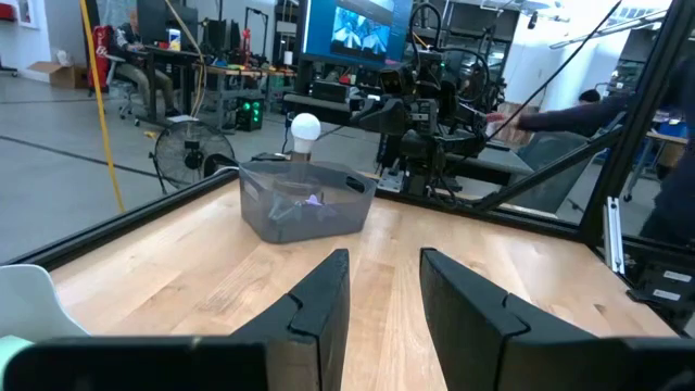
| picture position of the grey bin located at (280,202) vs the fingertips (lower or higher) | higher |
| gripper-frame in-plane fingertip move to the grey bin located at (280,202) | 10.3 centimeters left, then 10.8 centimeters down |
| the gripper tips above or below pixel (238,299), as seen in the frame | above |
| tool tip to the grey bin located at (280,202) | 37.1 centimeters |
